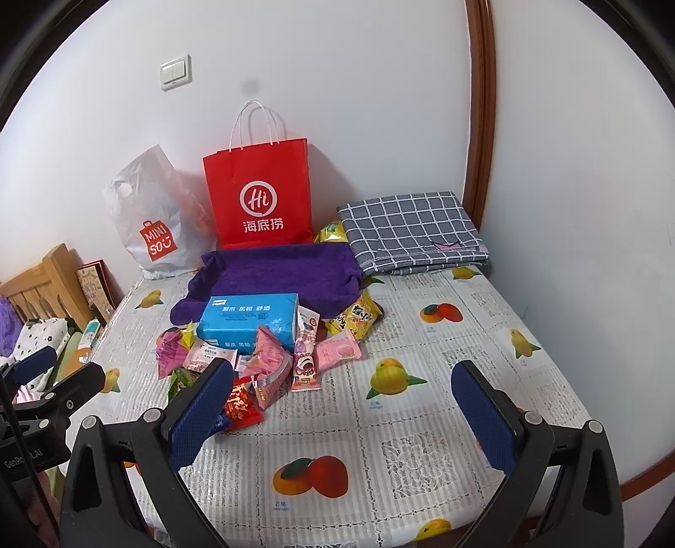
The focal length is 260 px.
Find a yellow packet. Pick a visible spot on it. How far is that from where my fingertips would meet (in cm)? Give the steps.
Where the fingertips would meet: pixel (345, 358), depth ≈ 12.9 cm
Yellow packet: pixel (362, 315), depth ≈ 39.0 cm
Forward = object depth − fingertip depth = 39.0 − 12.9 = 26.1 cm
Right of the fingertips ≈ 2.7 cm
Down from the fingertips ≈ 0.6 cm
Distance = √(forward² + right² + down²) = √(26.1² + 2.7² + 0.6²) = 26.2 cm
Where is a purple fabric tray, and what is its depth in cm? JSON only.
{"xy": [324, 272], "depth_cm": 55.3}
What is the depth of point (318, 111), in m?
0.519
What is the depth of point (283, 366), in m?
0.319
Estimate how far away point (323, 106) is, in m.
0.514
